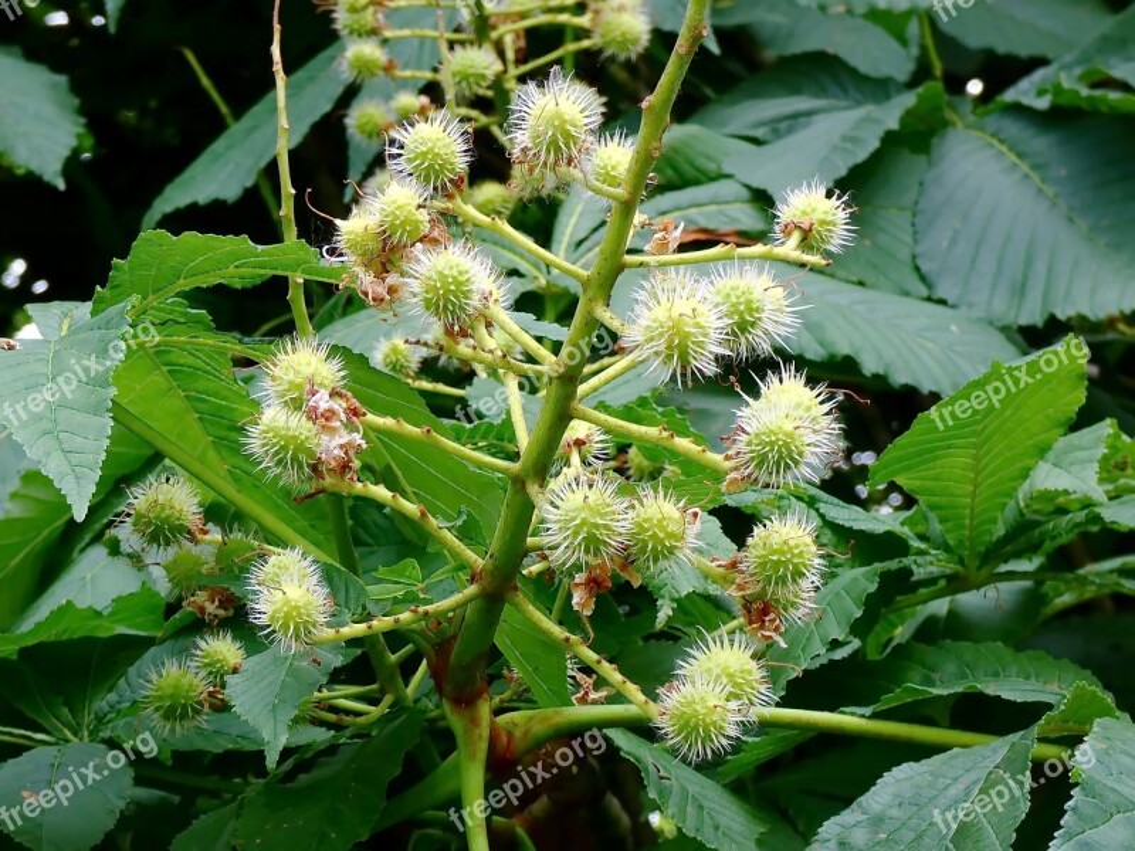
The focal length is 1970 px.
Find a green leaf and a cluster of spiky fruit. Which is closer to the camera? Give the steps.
Green leaf: pixel (206, 426), depth ≈ 45.4 cm
Cluster of spiky fruit: pixel (615, 522), depth ≈ 37.7 cm
Depths: 37.7 < 45.4
Closer: cluster of spiky fruit
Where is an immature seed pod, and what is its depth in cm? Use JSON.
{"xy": [677, 326], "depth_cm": 37.4}
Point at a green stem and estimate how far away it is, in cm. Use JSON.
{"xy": [727, 254], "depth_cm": 37.4}
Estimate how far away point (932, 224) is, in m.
0.613
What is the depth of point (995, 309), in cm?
59.8
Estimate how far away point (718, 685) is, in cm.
39.2
